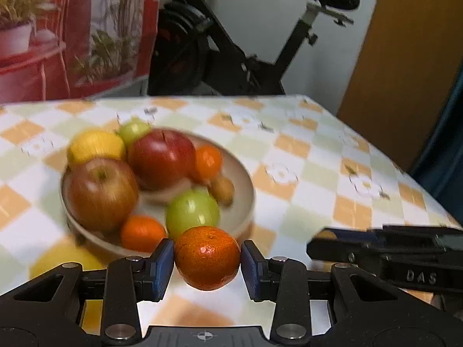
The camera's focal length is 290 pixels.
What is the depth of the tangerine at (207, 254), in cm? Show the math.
True span ≈ 3.5 cm
Endpoints: (207, 226), (207, 290)
Span in the image = 290 − 226 = 64 px
Depth = focal length × true span ÷ span in the image = 290 × 3.5 ÷ 64 = 15.9 cm
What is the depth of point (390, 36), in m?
0.64
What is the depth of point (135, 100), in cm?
47.8
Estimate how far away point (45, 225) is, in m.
0.24
